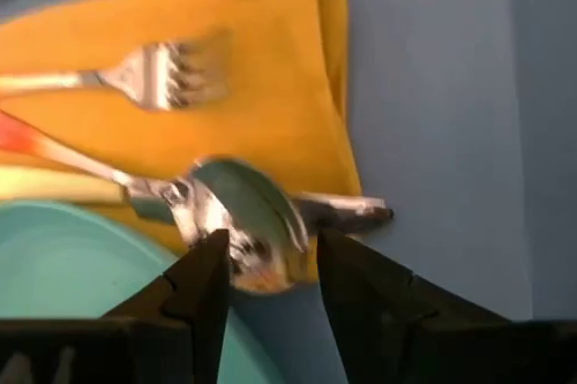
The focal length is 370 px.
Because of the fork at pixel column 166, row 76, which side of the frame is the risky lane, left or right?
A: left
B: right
A: left
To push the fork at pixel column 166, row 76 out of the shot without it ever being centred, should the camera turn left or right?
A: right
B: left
A: right
